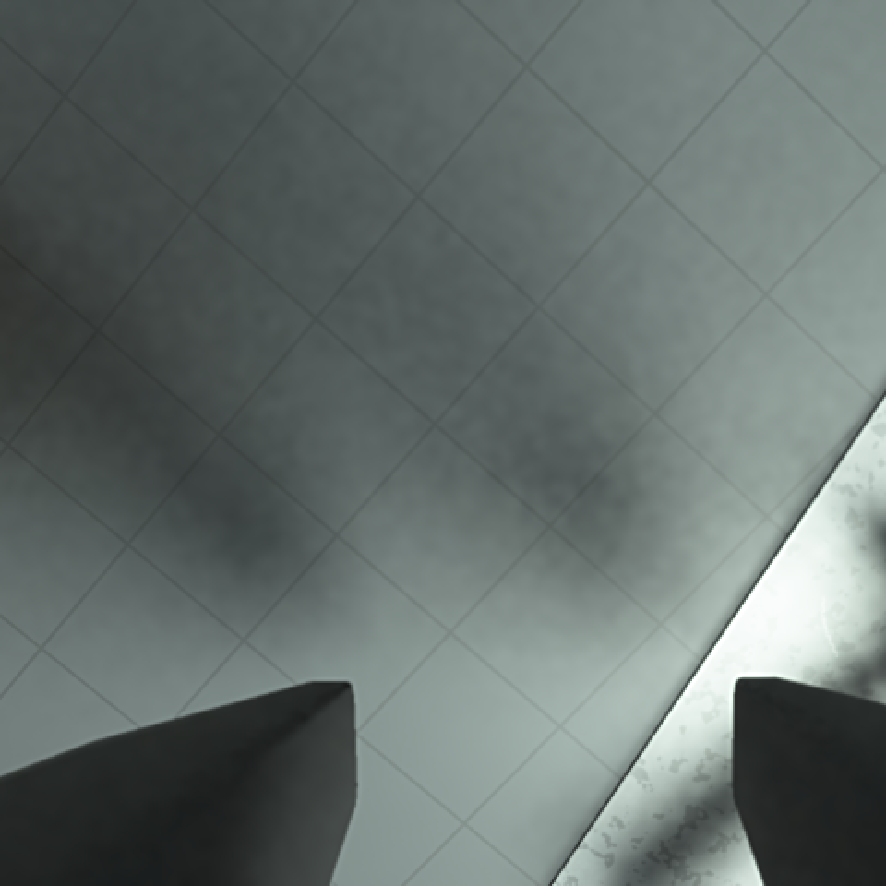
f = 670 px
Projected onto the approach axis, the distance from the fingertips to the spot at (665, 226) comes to 2.4 centimetres.
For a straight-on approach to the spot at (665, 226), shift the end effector 2.0 centimetres right and 7.6 centimetres up.
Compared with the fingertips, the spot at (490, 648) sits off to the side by 1.0 centimetres left.
